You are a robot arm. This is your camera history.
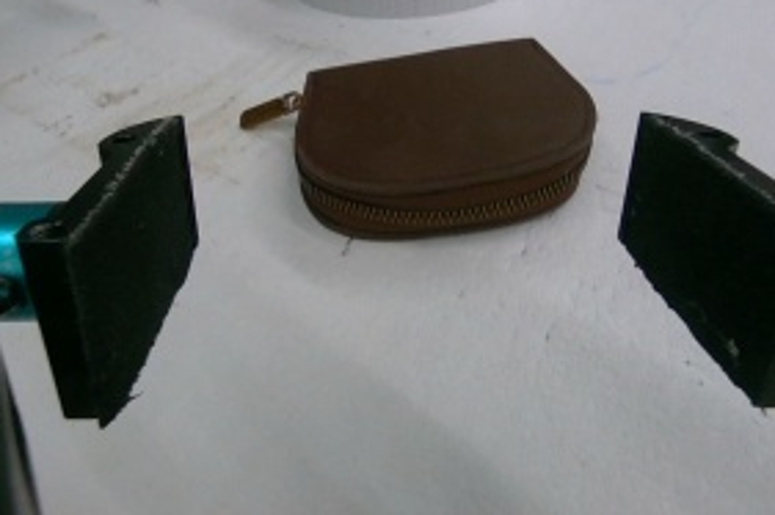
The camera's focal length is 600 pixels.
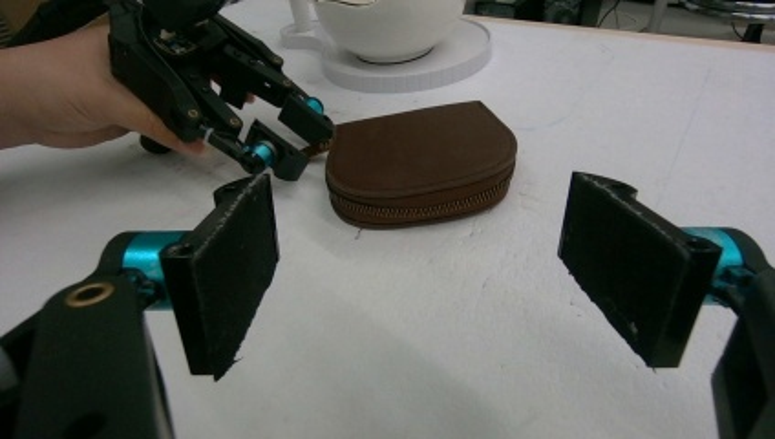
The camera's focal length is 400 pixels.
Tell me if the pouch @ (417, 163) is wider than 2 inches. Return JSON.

{"estimate": true}

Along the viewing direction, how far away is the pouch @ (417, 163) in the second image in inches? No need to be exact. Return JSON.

{"estimate_in": 8}

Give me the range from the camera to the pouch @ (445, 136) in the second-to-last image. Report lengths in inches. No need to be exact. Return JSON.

{"estimate_in": 8}

